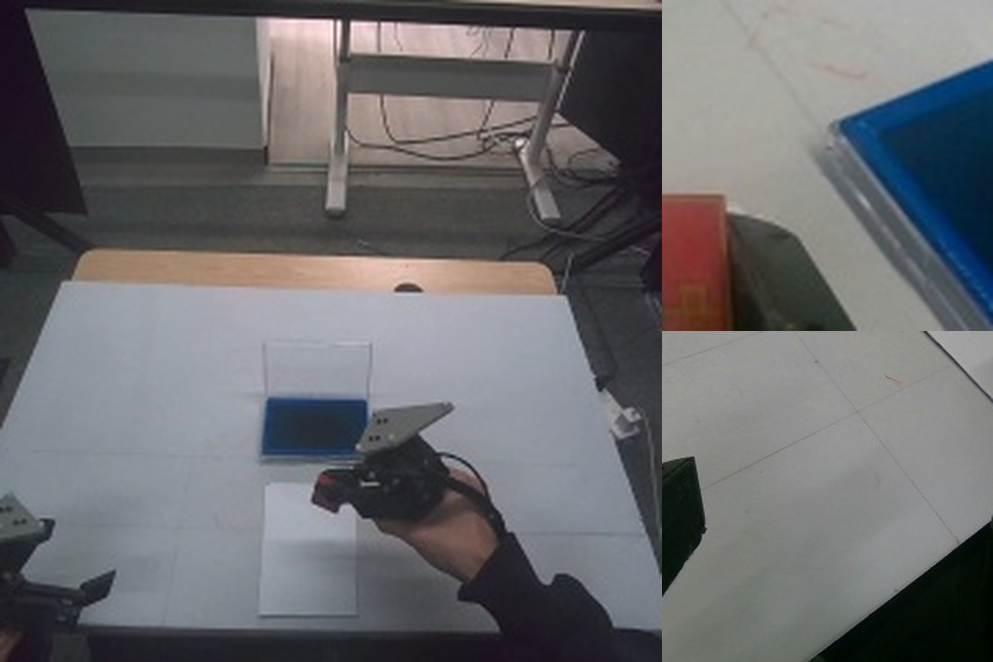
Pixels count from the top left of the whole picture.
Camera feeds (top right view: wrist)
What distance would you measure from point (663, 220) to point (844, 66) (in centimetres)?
17.7

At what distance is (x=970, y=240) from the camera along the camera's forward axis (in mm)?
215

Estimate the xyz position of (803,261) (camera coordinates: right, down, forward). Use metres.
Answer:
(-0.003, 0.012, 0.094)

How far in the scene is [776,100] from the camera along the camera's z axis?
26.0 cm

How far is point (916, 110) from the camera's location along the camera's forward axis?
24.1cm

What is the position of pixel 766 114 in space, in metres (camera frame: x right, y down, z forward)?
(-0.021, -0.017, 0.256)

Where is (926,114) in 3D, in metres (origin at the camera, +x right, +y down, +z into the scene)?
(0.028, -0.015, 0.241)

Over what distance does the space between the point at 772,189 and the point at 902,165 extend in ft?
0.128

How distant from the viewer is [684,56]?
10.57 inches

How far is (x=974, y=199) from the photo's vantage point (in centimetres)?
22.4

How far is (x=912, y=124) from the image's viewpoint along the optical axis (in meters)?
0.238

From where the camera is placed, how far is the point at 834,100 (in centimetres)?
26.2

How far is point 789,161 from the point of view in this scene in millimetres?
245

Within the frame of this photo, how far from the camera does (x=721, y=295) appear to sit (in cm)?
9.4

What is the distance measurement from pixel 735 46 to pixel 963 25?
0.264 ft
